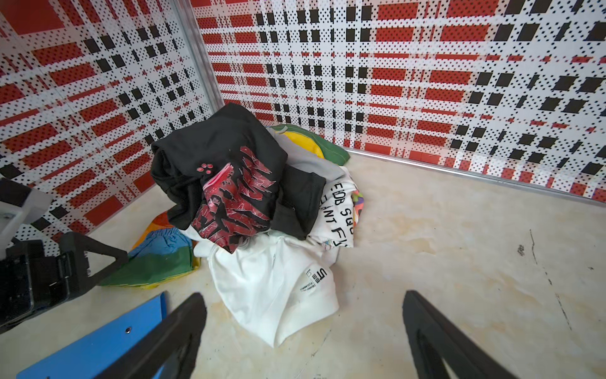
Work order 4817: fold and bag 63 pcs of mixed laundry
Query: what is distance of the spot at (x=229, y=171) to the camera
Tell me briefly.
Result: 250 mm, roughly.
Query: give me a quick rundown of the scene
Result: A heap of crumpled fabric, mostly black, white and multicolored, sits on a beige marbled surface. Perforated panels with a red, black and white plaid-like pattern stand behind it and to the left. Dark gripper fingers show at the bottom edge, with a flat blue item and some black hardware on the left.
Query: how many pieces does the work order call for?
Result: 63 pcs
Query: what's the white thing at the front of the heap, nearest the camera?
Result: a crumpled piece of white fabric
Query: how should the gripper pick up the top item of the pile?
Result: pinch a raised fold and lift slowly
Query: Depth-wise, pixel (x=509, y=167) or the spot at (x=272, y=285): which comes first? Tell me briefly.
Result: The spot at (x=272, y=285) is closer to the camera.
